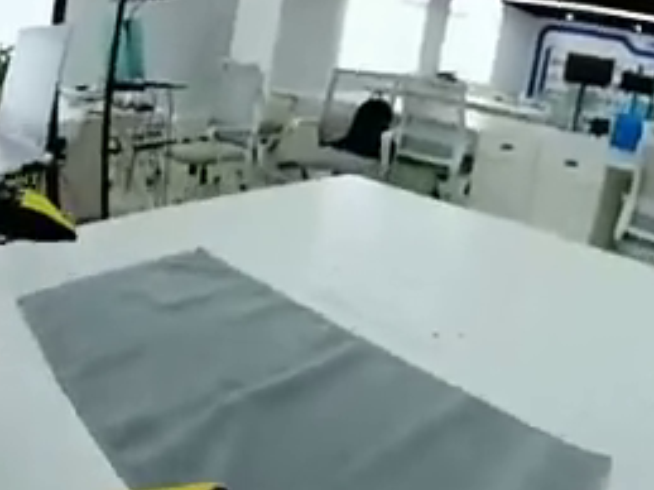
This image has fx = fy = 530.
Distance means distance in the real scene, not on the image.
Question: need distance point 387,77 to point 344,349
Roughly is fine.
Answer: Approximately 115 in.

Question: How far is point 574,423 from where the picture was taken? Roughly is fine.
Answer: It's about 19 in away.

Question: How far is it from point 637,183 over to point 193,150? Roughly is fine.
Answer: Straight line: 105 in.

Question: Please tell me the depth of point 387,77 as seen from the camera. Roughly is fine.
Answer: Estimated at 129 in.

